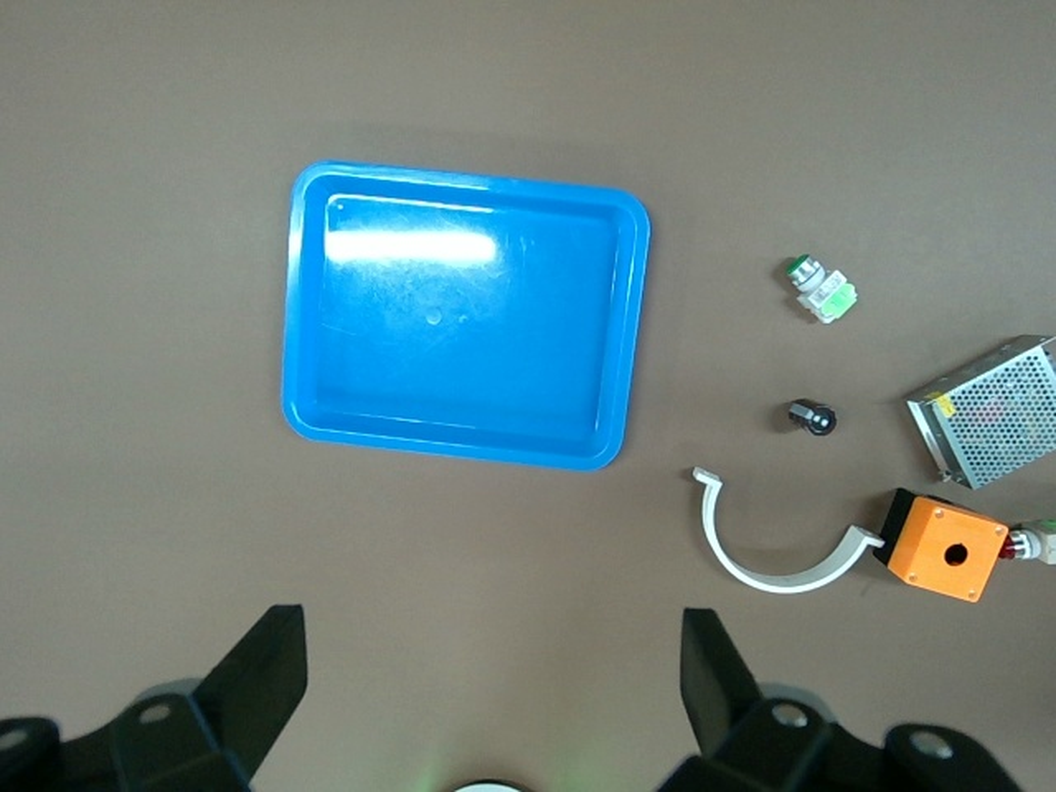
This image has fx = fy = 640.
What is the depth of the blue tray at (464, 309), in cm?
60.5
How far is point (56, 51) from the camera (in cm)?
60.4
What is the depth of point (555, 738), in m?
0.70
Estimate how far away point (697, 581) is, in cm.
66.4
